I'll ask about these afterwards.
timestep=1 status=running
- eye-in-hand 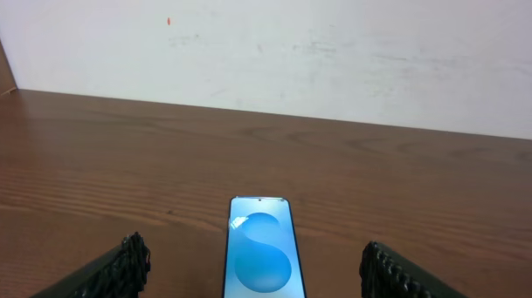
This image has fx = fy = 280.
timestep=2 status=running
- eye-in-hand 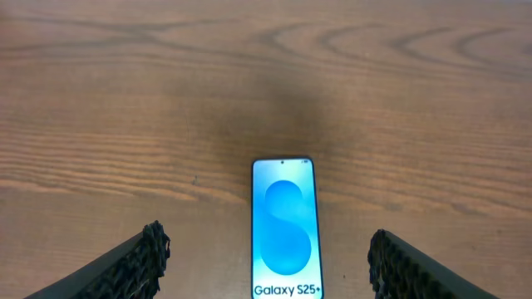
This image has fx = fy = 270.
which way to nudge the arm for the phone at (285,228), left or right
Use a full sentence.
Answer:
Relative to the gripper, the phone at (285,228) is on the right.
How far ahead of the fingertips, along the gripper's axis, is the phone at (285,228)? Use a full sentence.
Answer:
Looking down the gripper's axis, the fingertips are behind the phone at (285,228) by 6.3 inches.
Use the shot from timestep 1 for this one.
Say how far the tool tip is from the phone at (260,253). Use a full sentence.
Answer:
Distance from the claw tips to the phone at (260,253) is estimated at 8.0 inches.
